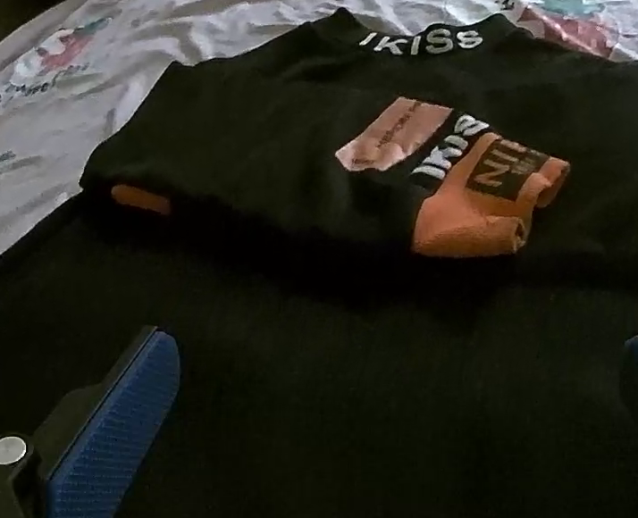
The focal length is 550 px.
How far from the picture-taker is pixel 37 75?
23.75 inches

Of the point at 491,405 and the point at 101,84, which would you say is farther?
the point at 101,84

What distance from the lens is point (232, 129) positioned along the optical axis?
0.359m

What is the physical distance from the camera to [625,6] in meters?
0.358

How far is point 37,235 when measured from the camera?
34.2cm

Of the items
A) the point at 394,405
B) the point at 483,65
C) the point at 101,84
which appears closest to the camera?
the point at 394,405

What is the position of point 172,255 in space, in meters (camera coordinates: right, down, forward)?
(-0.084, 0.000, 0.305)

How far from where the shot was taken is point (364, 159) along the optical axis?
1.003 ft

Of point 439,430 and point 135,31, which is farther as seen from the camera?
point 135,31

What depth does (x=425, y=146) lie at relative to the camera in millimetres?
300

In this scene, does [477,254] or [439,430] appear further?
[477,254]

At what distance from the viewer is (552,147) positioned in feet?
0.901

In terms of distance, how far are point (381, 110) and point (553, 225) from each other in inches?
5.54

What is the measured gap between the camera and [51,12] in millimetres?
676

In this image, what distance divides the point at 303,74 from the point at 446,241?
21.4 centimetres

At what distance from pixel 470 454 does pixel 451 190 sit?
13.8 centimetres

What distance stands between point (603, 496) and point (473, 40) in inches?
12.86

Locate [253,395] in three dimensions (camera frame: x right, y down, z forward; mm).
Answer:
(-29, 58, 229)

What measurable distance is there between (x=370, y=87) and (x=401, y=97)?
0.028 meters

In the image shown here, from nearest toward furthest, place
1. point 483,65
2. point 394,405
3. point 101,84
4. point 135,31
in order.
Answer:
point 394,405, point 483,65, point 101,84, point 135,31

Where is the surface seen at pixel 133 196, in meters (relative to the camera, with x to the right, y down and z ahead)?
(-0.120, -0.037, 0.338)

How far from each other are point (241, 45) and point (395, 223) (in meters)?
0.305

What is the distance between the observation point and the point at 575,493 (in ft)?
0.538
